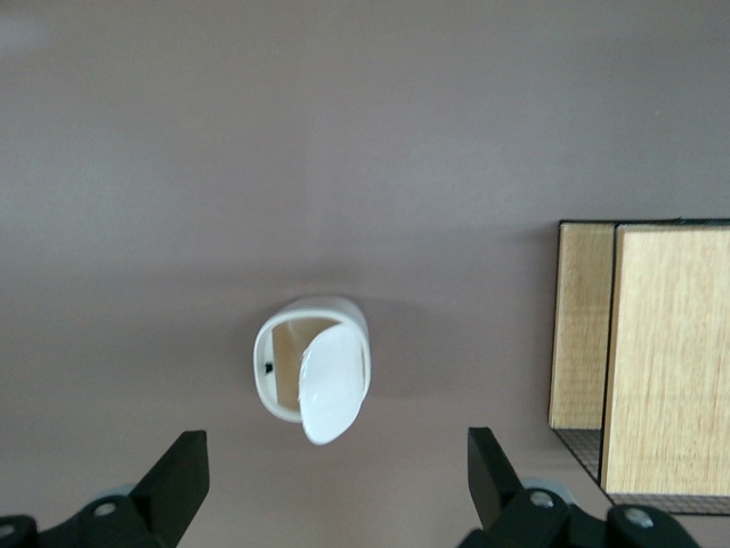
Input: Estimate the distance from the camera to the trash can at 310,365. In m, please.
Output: 0.493 meters
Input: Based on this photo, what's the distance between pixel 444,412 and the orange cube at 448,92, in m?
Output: Not in frame
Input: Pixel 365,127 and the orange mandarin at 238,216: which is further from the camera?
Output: Not in the image
